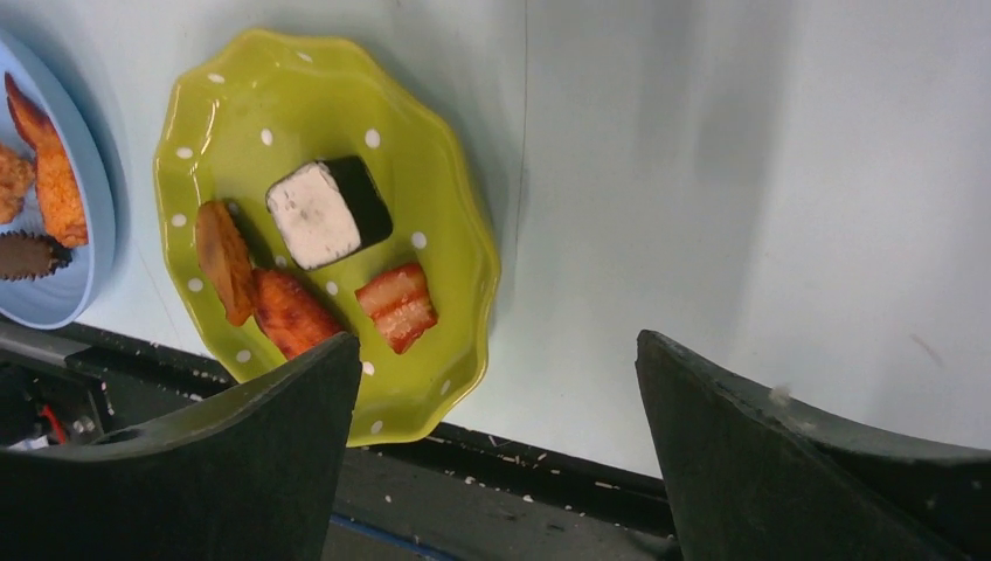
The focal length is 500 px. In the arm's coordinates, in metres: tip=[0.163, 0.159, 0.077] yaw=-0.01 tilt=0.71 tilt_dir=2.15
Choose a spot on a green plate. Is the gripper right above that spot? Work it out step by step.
Green plate: pixel (234, 129)
Spot straight below the gripper: (568, 279)
Error right in the picture ≈ -0.165 m
Error up in the picture ≈ 0.058 m
Picture right, in the arm's axes = (cos(yaw), sin(yaw)) = (cos(-0.01), sin(-0.01)) = (1.000, -0.010)
Picture up, in the arm's axes = (-sin(yaw), cos(yaw)) = (0.010, 1.000)
Move = error right · picture right + error up · picture up = -0.165 · (1.000, -0.010) + 0.058 · (0.010, 1.000) = (-0.164, 0.060) m
Target = tip + move = (0.163, 0.159) + (-0.164, 0.060) = (-0.001, 0.219) m
Distance to move = √((-0.164)² + 0.060²) = 0.175 m
Lined up (within 0.02 m)? 0.175 ≥ 0.02, so no
